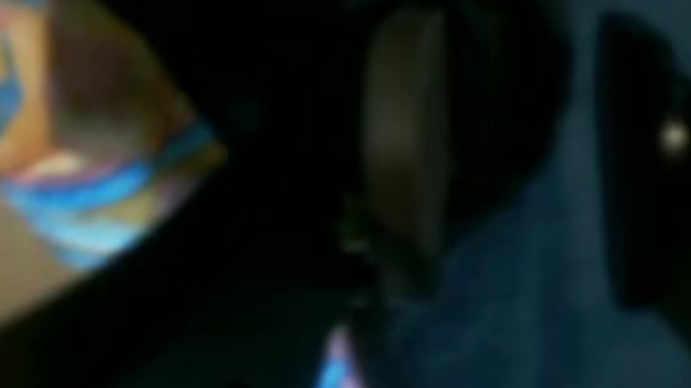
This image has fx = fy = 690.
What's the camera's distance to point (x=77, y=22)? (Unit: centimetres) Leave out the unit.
12.5
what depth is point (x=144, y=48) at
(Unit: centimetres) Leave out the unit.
12.6
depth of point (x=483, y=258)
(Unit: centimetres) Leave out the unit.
14.7
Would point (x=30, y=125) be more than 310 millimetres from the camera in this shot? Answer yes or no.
No.
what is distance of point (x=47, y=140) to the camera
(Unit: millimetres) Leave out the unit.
133
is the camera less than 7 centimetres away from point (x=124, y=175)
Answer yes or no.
No.
